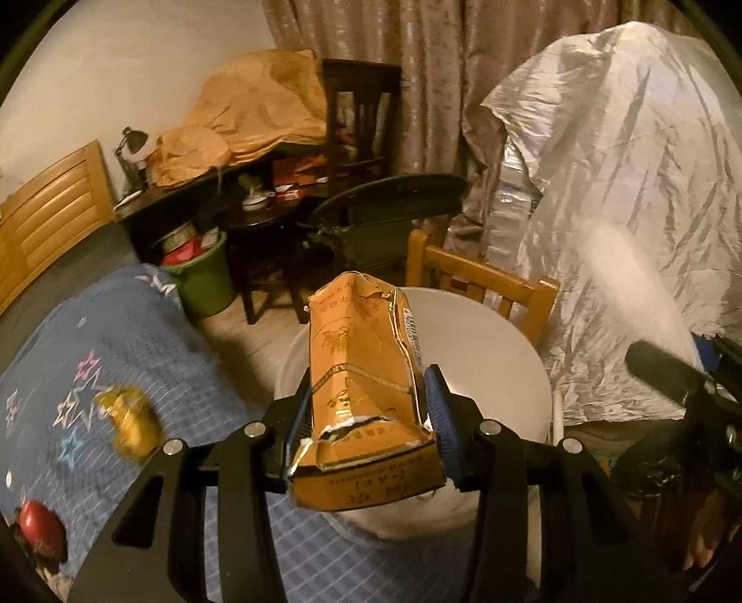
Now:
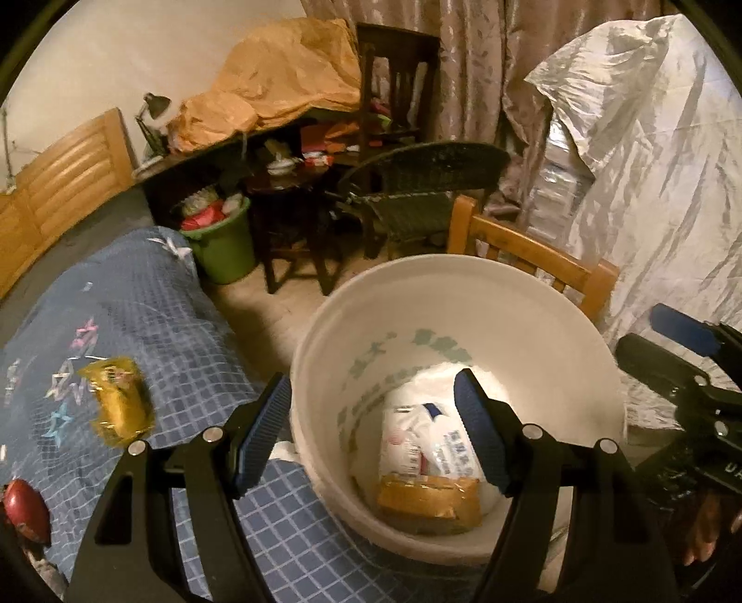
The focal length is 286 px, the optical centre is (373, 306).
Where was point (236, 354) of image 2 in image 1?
[228, 380]
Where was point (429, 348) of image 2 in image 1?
hidden
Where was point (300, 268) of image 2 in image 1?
[277, 298]
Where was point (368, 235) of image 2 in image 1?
[339, 263]
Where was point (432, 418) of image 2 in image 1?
hidden
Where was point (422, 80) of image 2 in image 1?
[385, 109]
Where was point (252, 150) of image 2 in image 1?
[227, 185]
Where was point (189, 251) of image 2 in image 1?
[174, 287]
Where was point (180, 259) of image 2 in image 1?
[166, 295]
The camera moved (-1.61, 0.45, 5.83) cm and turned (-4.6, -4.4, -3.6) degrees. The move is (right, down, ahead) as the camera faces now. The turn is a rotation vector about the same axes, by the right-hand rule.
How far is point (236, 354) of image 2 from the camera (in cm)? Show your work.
In image 1: (228, 380)
Lens distortion: too large to triangulate
Depth ≈ 26.7 cm
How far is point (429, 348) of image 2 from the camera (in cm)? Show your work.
In image 1: hidden, so can't triangulate
Depth ≈ 34.9 cm
